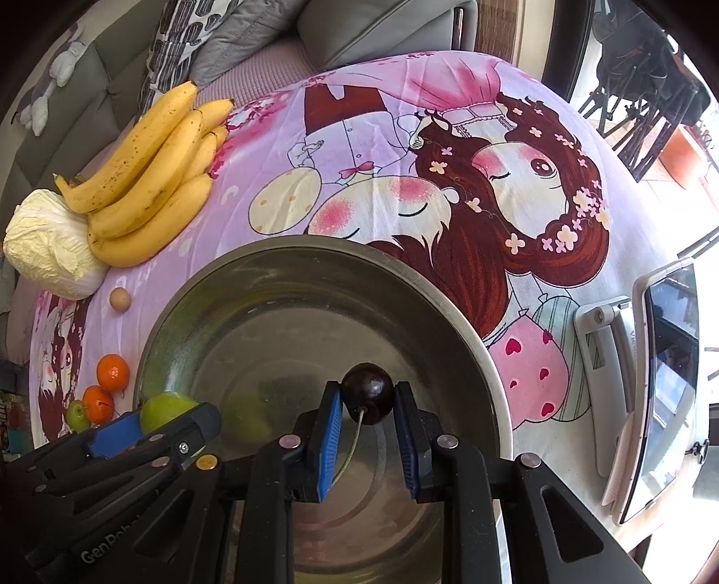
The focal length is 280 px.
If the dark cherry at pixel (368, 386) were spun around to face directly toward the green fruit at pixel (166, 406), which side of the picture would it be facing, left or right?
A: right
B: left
B
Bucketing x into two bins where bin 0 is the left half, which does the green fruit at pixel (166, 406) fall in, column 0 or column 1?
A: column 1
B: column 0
B
